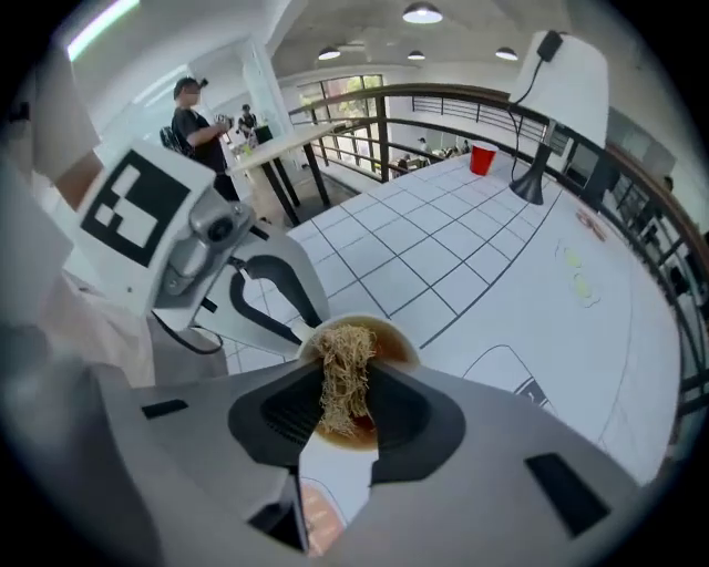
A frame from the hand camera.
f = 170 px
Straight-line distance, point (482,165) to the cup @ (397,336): 19.3 inches.
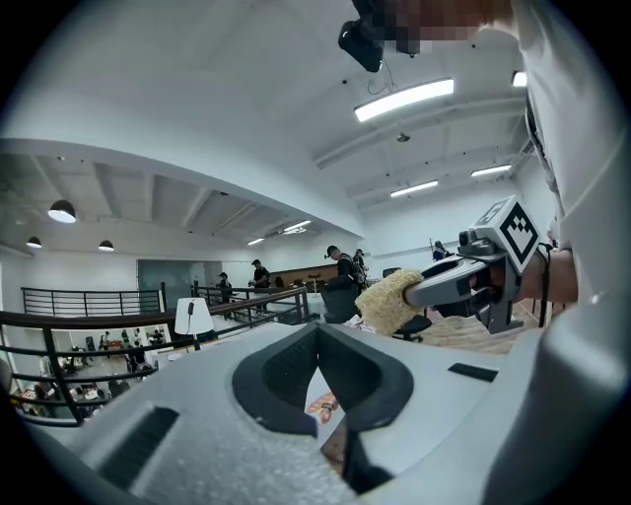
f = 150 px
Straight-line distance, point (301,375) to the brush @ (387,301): 5.0 inches.
